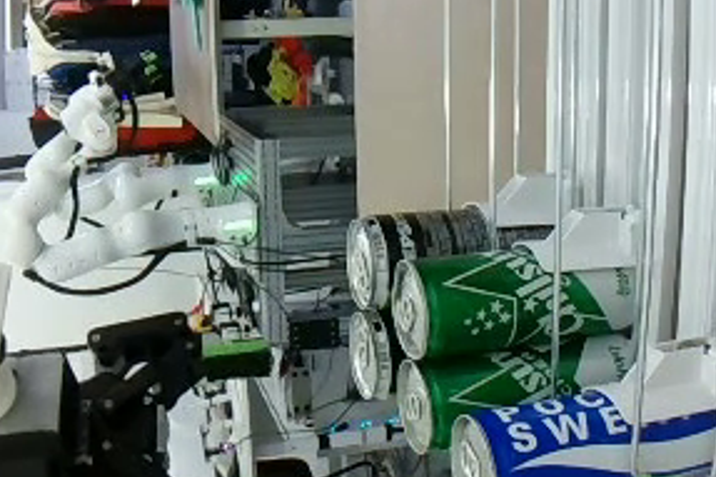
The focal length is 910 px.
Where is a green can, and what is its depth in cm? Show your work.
Pixel: (480, 303)
Opposite edges: (508, 251), (518, 346)
Apparent size = sqrt((518 - 508)^2 + (346 - 251)^2) = 96 px
Real size ≈ 5.0 cm
Depth = focal length * real size / apparent size = 910 * 5.0 / 96 = 47.4 cm
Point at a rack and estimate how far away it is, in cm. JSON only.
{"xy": [619, 16], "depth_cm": 49.0}
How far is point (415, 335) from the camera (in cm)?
46.5
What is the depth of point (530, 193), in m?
0.542
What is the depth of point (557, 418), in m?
0.408
